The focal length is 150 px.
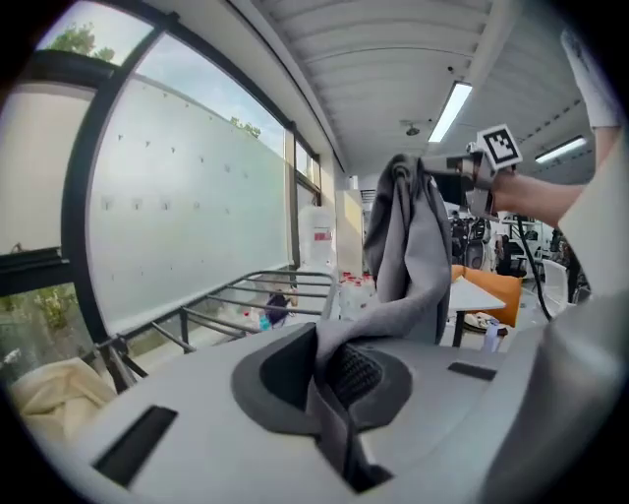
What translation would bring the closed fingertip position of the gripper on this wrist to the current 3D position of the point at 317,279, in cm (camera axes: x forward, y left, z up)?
(97.1, 0.0, -14.8)

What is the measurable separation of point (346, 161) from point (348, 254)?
2465 millimetres

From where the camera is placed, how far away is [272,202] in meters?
1.433

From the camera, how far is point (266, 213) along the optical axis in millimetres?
1356

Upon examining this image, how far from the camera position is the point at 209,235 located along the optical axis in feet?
2.695

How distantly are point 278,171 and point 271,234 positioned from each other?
0.725m

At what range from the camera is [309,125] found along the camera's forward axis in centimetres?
167.0

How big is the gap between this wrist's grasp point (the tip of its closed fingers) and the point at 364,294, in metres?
1.945

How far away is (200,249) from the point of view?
0.760 metres

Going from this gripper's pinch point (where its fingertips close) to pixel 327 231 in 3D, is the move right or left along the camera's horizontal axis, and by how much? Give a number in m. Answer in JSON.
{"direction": "right", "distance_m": 0.075}

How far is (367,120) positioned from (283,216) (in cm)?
210.7

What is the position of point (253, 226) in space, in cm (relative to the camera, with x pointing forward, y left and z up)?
(118.8, 53.7, 20.9)

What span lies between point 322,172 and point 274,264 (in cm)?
191.0

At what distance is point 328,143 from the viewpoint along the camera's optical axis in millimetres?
2178

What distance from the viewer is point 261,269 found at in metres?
1.294

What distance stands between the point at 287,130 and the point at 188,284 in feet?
6.584

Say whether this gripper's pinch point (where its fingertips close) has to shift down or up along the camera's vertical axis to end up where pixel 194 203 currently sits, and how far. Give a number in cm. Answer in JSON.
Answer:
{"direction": "up", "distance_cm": 33.8}

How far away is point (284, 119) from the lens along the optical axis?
147.9 centimetres

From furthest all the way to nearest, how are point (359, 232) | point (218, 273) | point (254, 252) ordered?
point (359, 232)
point (254, 252)
point (218, 273)

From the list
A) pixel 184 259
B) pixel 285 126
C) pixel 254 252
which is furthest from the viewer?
pixel 285 126

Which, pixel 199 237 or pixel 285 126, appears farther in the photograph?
pixel 285 126

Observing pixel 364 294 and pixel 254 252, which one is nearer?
pixel 254 252

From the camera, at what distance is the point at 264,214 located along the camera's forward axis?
1325mm

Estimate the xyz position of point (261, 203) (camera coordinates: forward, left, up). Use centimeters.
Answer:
(128.1, 50.3, 44.4)

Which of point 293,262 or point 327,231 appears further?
point 293,262

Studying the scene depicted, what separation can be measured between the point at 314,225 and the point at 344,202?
1505 mm

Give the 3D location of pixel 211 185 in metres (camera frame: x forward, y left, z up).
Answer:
(0.805, 0.683, 0.431)
